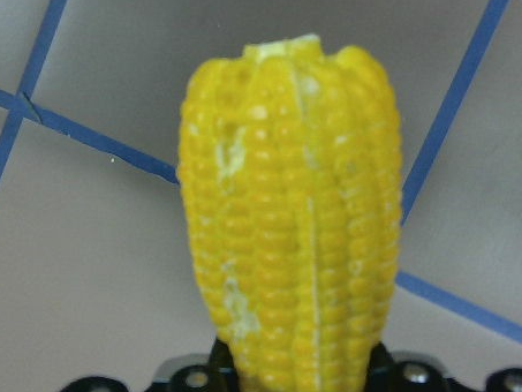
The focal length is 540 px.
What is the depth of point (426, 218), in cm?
33.0
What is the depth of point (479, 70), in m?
0.32
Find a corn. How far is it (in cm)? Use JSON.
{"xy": [289, 156], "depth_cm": 11.6}
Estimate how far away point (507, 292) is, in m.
0.33
